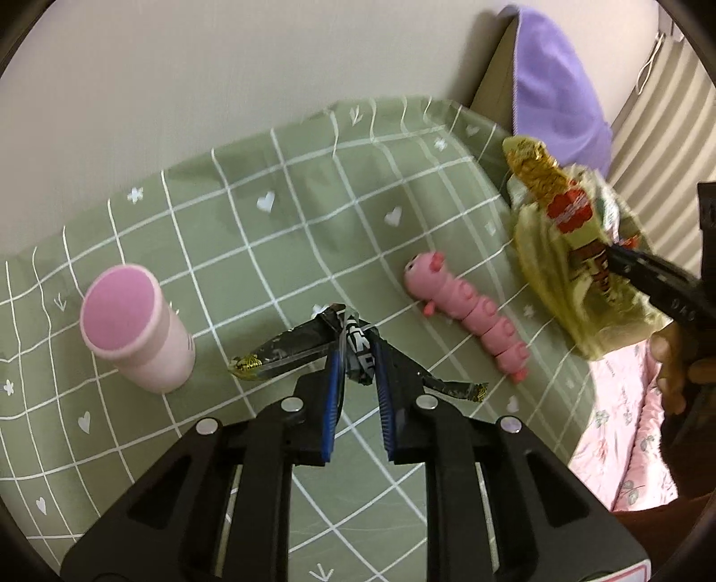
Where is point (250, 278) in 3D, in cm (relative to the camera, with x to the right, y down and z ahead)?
(-7.6, -0.6, 19.0)

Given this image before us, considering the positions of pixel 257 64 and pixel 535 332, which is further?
pixel 535 332

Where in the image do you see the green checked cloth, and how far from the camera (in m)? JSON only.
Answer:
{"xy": [268, 233], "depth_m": 0.203}

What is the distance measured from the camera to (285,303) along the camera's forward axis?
0.189 meters

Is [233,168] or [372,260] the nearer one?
[233,168]

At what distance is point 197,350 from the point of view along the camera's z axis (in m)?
0.153

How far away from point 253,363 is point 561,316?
28.6 centimetres

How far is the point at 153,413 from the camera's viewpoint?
0.121 metres

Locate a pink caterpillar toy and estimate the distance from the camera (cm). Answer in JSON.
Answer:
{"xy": [470, 313], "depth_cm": 20.8}

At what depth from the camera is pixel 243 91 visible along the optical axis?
15.3 cm

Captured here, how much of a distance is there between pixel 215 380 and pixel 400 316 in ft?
0.462

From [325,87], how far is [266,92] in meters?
0.052

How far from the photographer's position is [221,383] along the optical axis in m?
0.147

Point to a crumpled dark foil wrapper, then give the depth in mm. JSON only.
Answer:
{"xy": [286, 353], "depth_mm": 114}

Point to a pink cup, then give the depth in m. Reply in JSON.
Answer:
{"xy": [134, 326], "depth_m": 0.091}

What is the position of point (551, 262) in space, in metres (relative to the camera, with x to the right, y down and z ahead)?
(0.197, -0.025, 0.226)

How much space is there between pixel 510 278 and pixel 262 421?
0.862ft

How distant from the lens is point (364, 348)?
4.74 inches

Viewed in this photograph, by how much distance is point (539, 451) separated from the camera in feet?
0.164

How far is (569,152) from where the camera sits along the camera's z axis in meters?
0.255

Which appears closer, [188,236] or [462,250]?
[188,236]
